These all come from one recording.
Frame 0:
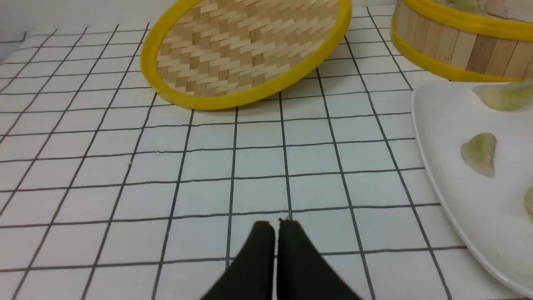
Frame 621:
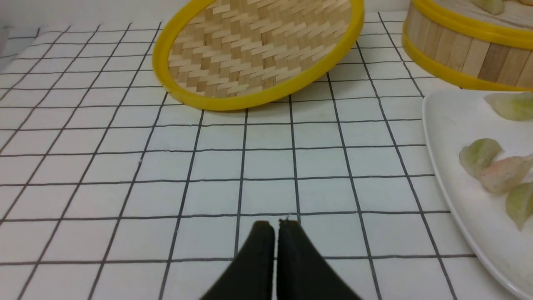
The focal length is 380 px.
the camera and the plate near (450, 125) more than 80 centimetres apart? no
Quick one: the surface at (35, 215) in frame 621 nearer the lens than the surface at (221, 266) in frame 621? no
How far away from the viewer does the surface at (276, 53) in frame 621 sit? 45.0 centimetres.
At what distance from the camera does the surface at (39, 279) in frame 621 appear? I'd estimate 26.1 centimetres.
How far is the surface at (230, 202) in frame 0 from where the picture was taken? Roughly 30.5 centimetres.
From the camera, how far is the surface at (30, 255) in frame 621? 27.7 centimetres from the camera.
